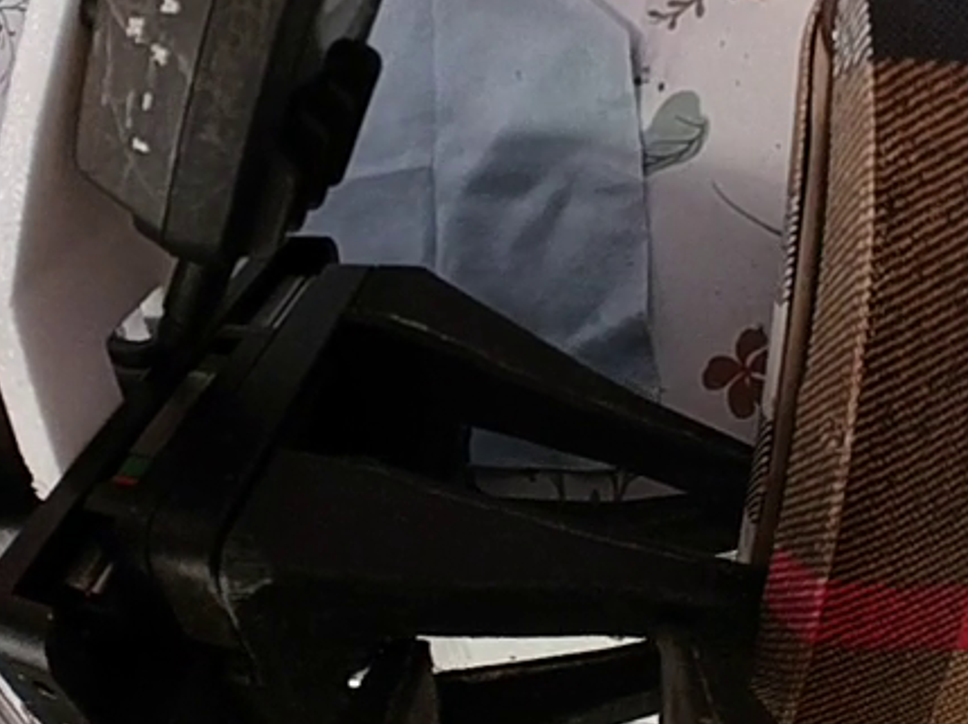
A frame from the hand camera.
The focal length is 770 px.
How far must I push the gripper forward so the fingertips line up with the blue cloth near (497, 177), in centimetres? Around 9.6 centimetres
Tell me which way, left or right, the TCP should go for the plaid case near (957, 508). Right
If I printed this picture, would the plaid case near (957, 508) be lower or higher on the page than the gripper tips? Higher
